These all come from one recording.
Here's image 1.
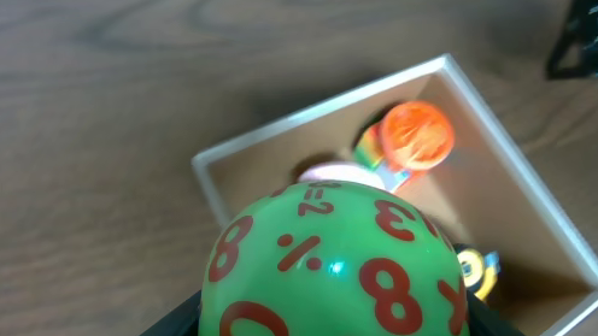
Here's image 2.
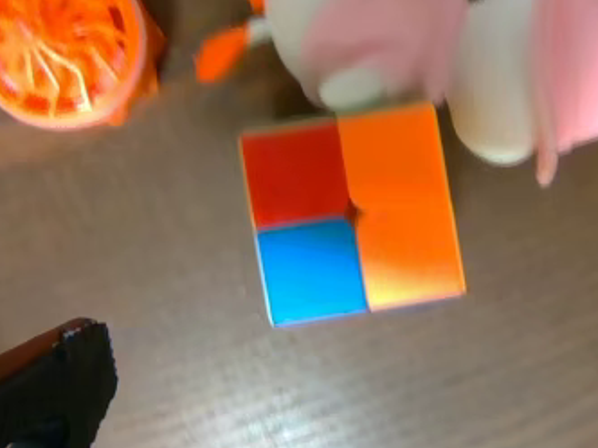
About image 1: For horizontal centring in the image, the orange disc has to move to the left.
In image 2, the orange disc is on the left.
